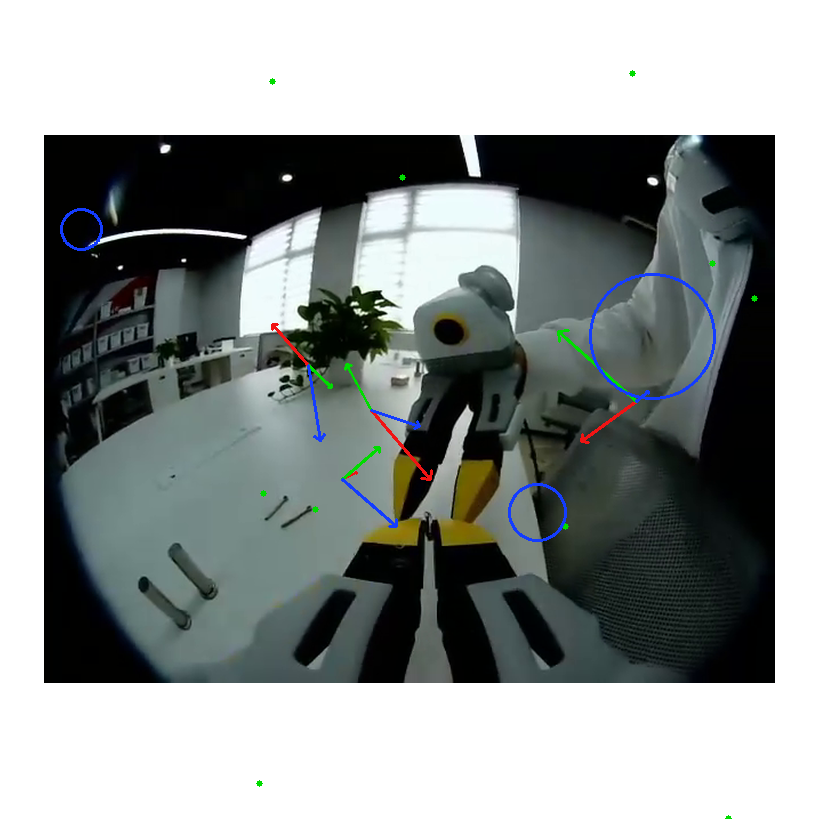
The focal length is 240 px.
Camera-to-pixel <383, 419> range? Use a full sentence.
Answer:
Pixel <383, 419> sits 56.9 centimeters from the camera.
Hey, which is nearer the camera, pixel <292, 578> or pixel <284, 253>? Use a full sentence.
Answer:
Depth-wise, of pixel <292, 578> and pixel <284, 253>, the nearer is pixel <292, 578>.
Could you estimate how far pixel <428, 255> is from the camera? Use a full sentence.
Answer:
From the lens, pixel <428, 255> is about 214.7 centimeters away.
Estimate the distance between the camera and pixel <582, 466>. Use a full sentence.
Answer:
Pixel <582, 466> sits 26.2 centimeters from the camera.
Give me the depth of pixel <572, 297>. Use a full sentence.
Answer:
Judging by eye, pixel <572, 297> is 190.2 centimeters from the camera.
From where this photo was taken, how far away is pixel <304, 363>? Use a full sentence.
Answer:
Judging by eye, pixel <304, 363> is 70.1 centimeters from the camera.
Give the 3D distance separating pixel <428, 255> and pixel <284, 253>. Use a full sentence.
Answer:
Between pixel <428, 255> and pixel <284, 253>, the distance is 228.0 centimeters.
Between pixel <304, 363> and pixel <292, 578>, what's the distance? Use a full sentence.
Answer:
The distance separating pixel <304, 363> and pixel <292, 578> is roughly 67.2 centimeters.
